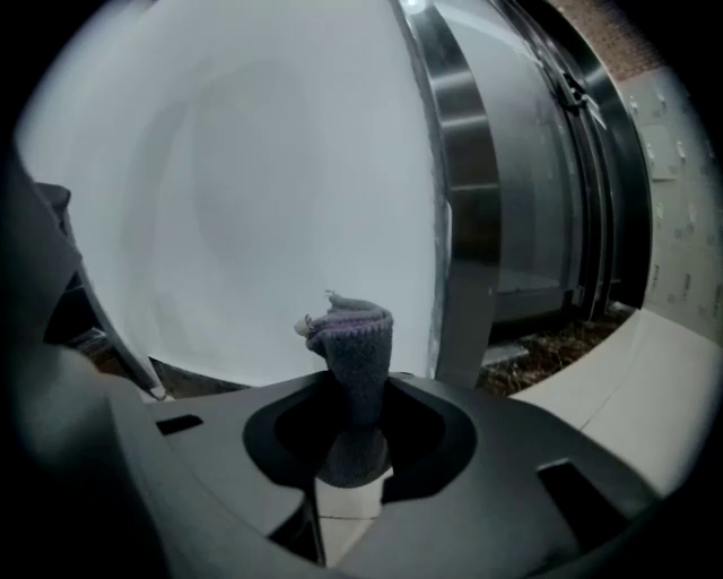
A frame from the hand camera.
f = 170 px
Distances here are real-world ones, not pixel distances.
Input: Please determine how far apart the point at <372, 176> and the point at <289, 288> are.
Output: 15.8 centimetres
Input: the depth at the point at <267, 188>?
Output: 16.4 centimetres
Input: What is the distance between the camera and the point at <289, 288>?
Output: 19.1 centimetres
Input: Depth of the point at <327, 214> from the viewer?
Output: 17.5 centimetres
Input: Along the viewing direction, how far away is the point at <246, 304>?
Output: 19.6 centimetres
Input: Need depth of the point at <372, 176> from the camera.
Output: 16.8 centimetres
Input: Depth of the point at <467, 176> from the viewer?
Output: 14.9 centimetres
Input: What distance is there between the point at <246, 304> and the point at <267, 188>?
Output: 14.6 centimetres
